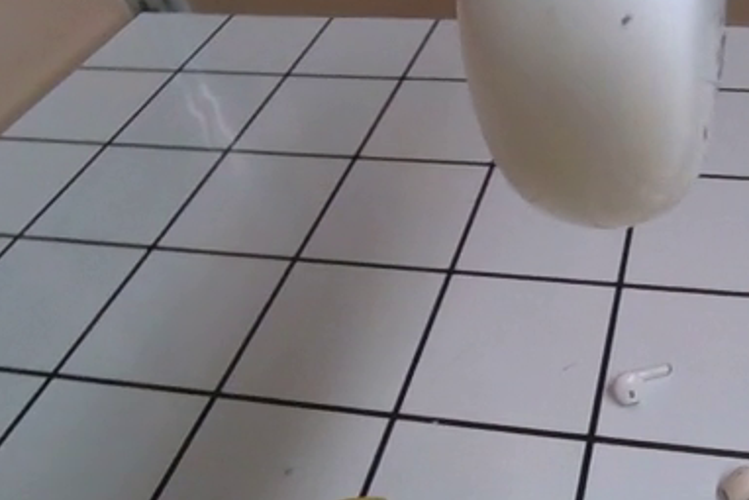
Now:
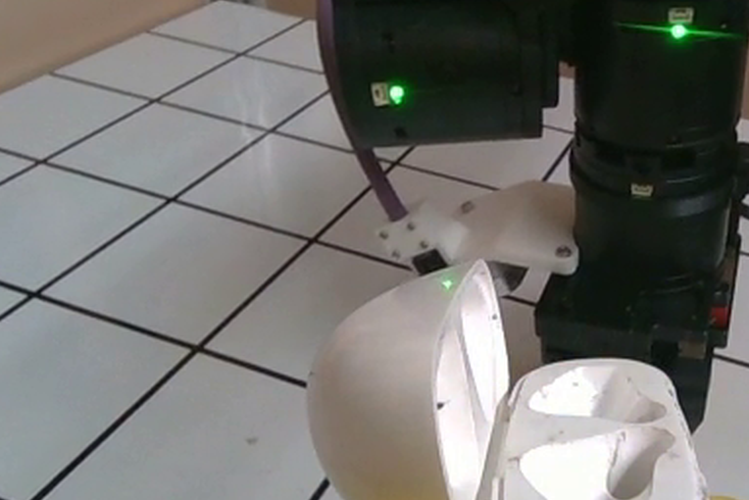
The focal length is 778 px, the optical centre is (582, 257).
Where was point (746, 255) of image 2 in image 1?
[707, 177]
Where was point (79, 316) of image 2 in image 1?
[97, 387]
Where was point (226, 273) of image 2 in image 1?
[223, 311]
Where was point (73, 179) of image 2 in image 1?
[54, 247]
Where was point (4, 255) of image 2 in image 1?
[14, 341]
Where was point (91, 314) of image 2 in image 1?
[107, 382]
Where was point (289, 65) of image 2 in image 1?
[228, 72]
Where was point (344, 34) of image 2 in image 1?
moved
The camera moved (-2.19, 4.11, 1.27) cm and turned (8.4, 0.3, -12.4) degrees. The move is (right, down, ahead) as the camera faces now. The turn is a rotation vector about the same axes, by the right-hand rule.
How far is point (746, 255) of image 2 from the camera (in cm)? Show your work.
Same point in image 1: (707, 177)
Lens distortion: small
With the camera's turn undone = (707, 177) rotated by (-8.4, -0.3, 12.4) degrees = (705, 319)
Shift in y = 319 - 255 = 64 px
Pixels from centre = 319 - 257 = 62 px
Depth = (focal length * move down - pixels from centre * move ahead) / shift = (778 * 4.11 - 62 * 1.27) / 64 = (3197.58 - 78.74) / 64 = 3118.84 / 64 = 48.7 cm
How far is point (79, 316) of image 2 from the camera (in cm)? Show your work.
Same point in image 1: (97, 387)
Lens distortion: small
With the camera's turn undone = (97, 387) rotated by (-8.4, -0.3, 12.4) degrees = (49, 395)
Shift in y = 395 - 316 = 79 px
Pixels from centre = 395 - 257 = 138 px
Depth = (focal length * move down - pixels from centre * move ahead) / shift = (778 * 4.11 - 138 * 1.27) / 79 = (3197.58 - 175.26) / 79 = 3022.32 / 79 = 38.3 cm
